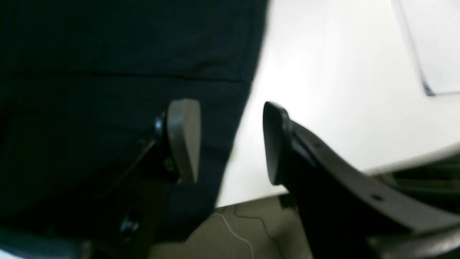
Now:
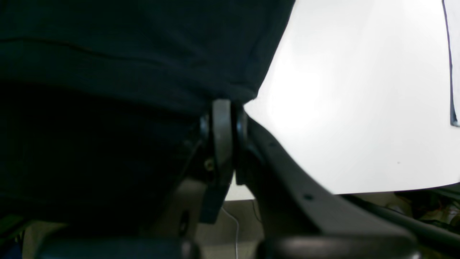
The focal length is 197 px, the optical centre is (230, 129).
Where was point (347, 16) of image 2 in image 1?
[316, 25]
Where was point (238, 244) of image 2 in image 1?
out of view
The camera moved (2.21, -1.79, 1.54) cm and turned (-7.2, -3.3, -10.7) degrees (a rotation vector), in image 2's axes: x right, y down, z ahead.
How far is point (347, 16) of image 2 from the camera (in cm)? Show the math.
Match in image 1: (316, 25)
Lens distortion: small
Corrected for the turn = (316, 25) rotated by (7.2, 3.3, 10.7) degrees = (359, 9)
Parallax in x = 359 - 347 = 12 px
Pixels from centre = 359 - 230 = 129 px
Depth = (focal length * move right - pixels from centre * move ahead) / parallax = (197 * 2.21 - 129 * 1.54) / 12 = (435.37 - 198.66) / 12 = 236.71 / 12 = 19.7 cm
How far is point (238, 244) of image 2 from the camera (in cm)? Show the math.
Match in image 1: out of view, so can't triangulate
Depth by eye ~ 94.6 cm
